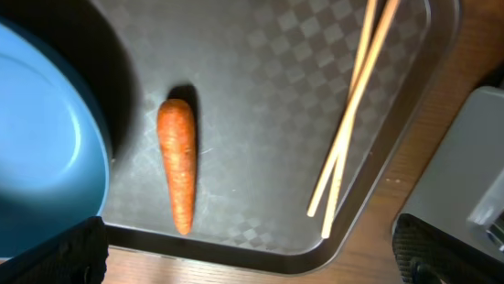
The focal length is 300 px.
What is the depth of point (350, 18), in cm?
21.3
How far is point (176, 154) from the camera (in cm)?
22.8
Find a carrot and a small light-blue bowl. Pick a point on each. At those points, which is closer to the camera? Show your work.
Carrot: pixel (176, 124), depth ≈ 21.8 cm
Small light-blue bowl: pixel (33, 153), depth ≈ 25.1 cm
Depths: 21.8 < 25.1
Answer: carrot
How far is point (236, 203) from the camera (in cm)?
28.3
